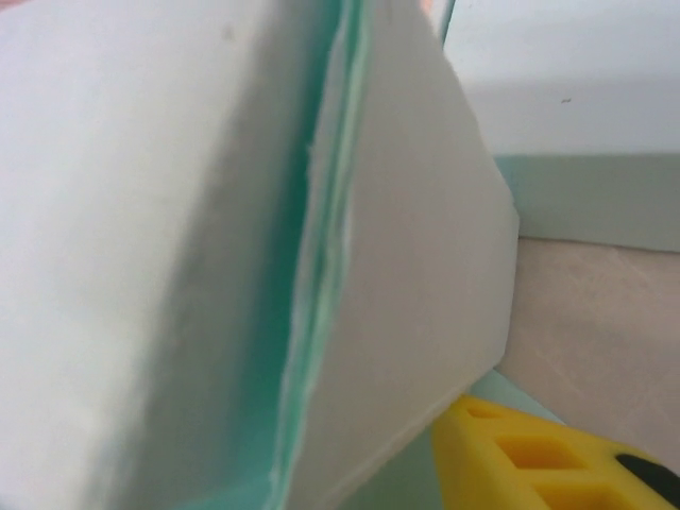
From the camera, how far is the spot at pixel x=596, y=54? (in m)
0.095
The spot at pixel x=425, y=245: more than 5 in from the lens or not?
no
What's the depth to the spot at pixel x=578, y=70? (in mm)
95
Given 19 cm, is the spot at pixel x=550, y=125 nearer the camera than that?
yes
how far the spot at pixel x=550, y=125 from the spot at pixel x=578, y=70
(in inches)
0.6
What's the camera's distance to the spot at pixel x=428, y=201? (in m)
0.065
